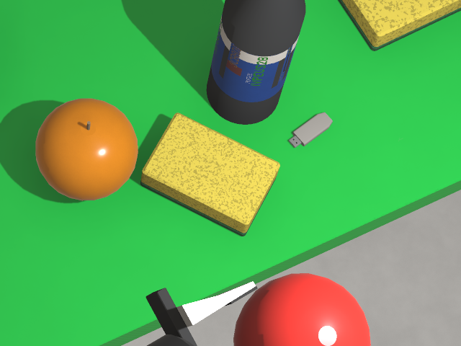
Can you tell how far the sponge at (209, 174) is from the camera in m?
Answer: Roughly 1.25 m.
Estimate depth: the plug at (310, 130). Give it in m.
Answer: Roughly 1.30 m.
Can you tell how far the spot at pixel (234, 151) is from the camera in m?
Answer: Roughly 1.26 m.
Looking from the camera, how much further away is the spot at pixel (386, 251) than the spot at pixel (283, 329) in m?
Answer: Roughly 1.39 m.
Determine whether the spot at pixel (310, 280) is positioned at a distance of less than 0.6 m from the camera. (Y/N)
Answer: N.
